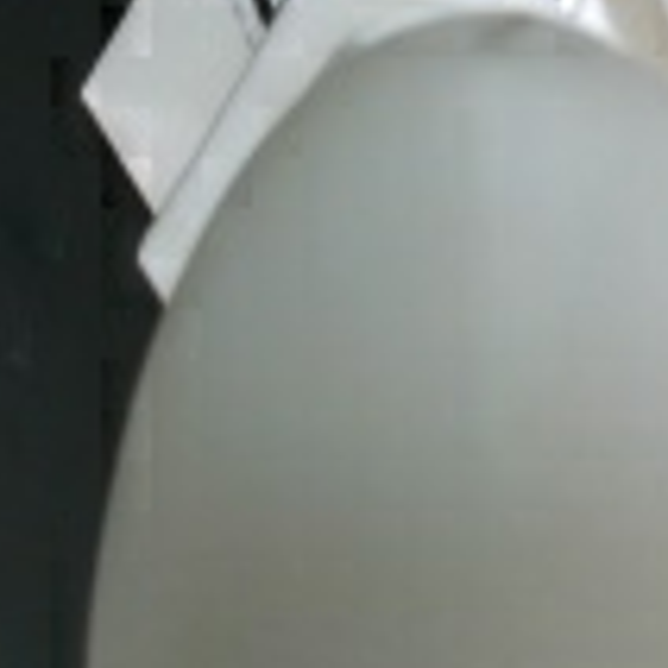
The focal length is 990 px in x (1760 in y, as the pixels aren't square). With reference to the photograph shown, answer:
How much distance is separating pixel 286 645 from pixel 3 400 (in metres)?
0.158

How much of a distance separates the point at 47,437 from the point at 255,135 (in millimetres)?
97

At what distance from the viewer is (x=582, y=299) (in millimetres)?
65

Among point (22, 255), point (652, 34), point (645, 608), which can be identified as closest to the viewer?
point (645, 608)

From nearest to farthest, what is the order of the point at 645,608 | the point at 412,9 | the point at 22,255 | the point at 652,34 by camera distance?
the point at 645,608, the point at 412,9, the point at 652,34, the point at 22,255

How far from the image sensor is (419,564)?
6.6cm

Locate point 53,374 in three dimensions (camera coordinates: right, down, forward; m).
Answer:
(-0.058, 0.005, 0.209)

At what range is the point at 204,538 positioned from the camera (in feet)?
0.221

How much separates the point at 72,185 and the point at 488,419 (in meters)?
0.150

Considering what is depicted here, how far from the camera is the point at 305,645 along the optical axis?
0.067 m

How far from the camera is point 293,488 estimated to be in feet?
0.219

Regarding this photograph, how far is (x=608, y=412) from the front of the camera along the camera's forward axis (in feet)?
0.214

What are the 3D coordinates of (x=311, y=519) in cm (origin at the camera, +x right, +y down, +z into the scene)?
(-0.1, 0.7, 6.7)

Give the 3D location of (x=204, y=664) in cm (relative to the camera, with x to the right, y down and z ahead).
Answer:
(-0.9, 1.2, 6.7)

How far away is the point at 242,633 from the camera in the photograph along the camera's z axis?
6.7 cm

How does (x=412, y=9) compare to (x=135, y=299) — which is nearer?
(x=412, y=9)

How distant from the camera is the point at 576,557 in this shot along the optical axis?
66 millimetres

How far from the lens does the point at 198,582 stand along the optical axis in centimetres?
6.7

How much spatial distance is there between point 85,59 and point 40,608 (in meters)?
0.069

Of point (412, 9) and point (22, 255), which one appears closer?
point (412, 9)
